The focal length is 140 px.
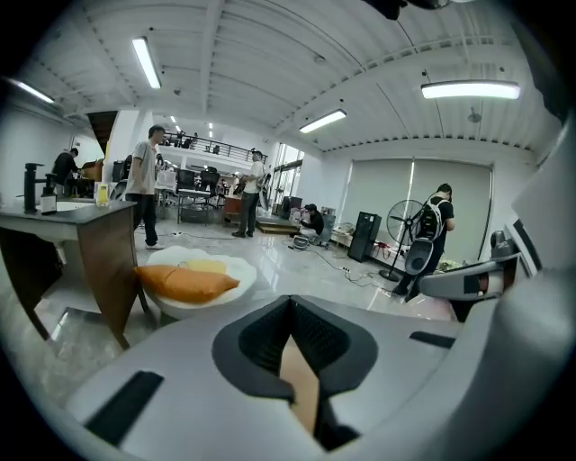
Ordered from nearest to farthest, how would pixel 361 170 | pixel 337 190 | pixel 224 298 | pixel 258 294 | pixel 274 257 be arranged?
1. pixel 224 298
2. pixel 258 294
3. pixel 274 257
4. pixel 361 170
5. pixel 337 190

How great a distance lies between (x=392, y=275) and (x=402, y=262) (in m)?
0.45

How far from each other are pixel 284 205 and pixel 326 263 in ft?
10.10

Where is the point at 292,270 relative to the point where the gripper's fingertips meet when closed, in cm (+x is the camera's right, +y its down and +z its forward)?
(6.7, 50.2, 169.3)

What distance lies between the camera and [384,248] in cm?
258.0

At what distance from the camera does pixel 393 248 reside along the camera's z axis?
8.474ft

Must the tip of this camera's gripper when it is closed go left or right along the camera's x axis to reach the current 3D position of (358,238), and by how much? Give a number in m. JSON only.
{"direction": "right", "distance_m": 1.491}

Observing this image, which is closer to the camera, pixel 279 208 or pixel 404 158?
pixel 404 158

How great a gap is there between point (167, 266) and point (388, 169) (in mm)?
4121

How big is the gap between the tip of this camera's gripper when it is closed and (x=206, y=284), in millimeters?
593

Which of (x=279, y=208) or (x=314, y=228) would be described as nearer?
(x=314, y=228)

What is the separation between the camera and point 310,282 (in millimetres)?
1583

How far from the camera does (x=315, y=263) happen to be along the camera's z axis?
7.205ft

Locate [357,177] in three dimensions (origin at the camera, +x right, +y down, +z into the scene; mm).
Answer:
(1966, -1455, 3423)

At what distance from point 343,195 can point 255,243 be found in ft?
9.33

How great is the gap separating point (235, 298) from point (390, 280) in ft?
8.04

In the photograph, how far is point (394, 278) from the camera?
1961 mm

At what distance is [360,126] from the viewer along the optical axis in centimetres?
228.4

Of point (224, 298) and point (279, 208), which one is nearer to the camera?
point (224, 298)

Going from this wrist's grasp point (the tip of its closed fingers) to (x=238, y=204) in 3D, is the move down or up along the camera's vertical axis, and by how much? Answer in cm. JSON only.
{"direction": "up", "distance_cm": 66.3}

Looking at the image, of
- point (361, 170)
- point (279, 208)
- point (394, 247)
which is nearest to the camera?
point (394, 247)

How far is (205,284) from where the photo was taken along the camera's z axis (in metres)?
0.53

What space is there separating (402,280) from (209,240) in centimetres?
306.3

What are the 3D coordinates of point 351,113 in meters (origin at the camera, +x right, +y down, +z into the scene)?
(1.223, -2.218, 1.988)

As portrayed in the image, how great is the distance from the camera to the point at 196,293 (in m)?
0.50

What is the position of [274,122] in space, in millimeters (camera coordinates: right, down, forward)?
(-311, -2705, 2879)

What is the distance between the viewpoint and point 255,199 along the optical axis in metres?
2.62
